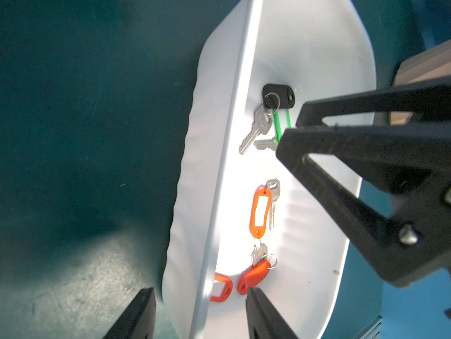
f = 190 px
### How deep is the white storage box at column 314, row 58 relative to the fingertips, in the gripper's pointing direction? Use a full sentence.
To be level with the white storage box at column 314, row 58, the gripper must still advance 0.109m.

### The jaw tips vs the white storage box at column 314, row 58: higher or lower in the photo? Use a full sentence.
The jaw tips are lower in the photo.

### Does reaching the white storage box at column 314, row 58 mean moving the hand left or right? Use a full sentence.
The white storage box at column 314, row 58 is positioned to the gripper's right.

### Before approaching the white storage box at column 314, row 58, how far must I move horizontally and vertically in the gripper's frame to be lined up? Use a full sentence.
Aligning the claw with the white storage box at column 314, row 58 in gripper coordinates takes 0.088m right and 0.100m up.

